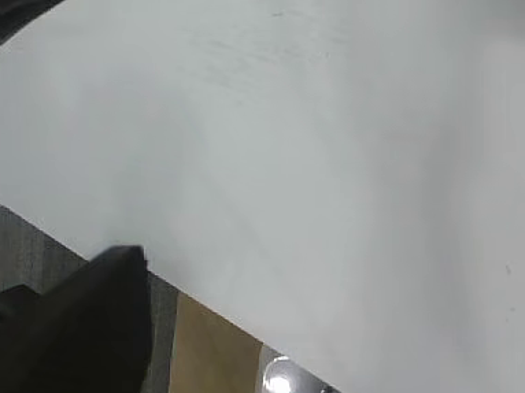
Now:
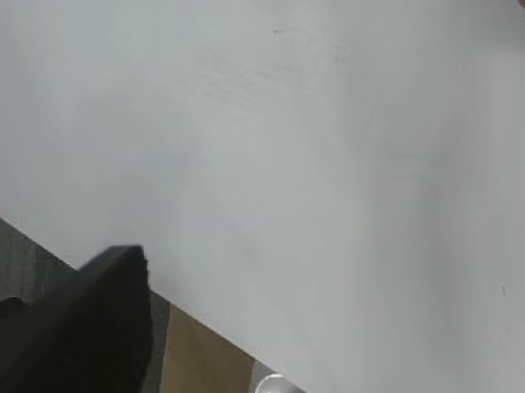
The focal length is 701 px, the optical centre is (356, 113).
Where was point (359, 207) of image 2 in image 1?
[362, 189]
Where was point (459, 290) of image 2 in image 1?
[464, 270]
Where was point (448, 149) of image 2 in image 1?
[451, 130]
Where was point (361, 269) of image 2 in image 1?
[365, 250]
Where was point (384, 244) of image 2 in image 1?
[388, 225]
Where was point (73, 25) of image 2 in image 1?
[72, 12]
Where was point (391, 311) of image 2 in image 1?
[396, 292]
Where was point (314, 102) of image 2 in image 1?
[315, 84]
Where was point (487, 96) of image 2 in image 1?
[489, 75]
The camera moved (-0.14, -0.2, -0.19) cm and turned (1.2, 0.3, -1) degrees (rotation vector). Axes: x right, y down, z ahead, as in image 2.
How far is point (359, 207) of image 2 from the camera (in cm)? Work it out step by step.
Same point in image 1: (362, 189)
Lens distortion: small
Corrected for the turn = (362, 189) rotated by (-1.2, -0.3, 1) degrees = (357, 204)
Shift in y = 204 - 207 = -3 px, too small to triangulate
Depth: about 39.4 cm
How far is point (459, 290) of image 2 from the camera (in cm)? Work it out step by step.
Same point in image 1: (464, 270)
Lens distortion: small
Corrected for the turn = (464, 270) rotated by (-1.2, -0.3, 1) degrees = (458, 287)
Shift in y = 287 - 290 = -3 px, too small to triangulate
Depth: about 36.8 cm
